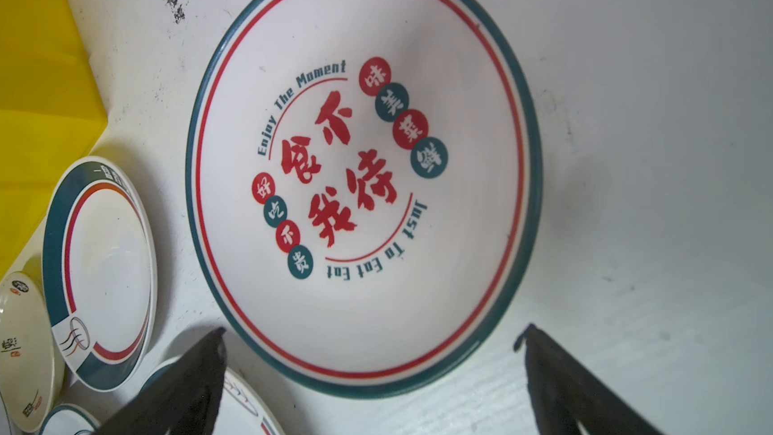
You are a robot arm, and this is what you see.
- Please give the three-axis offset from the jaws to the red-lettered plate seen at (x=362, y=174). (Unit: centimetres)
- Go 0.5cm to the left, 1.4cm up and 8.4cm forward.
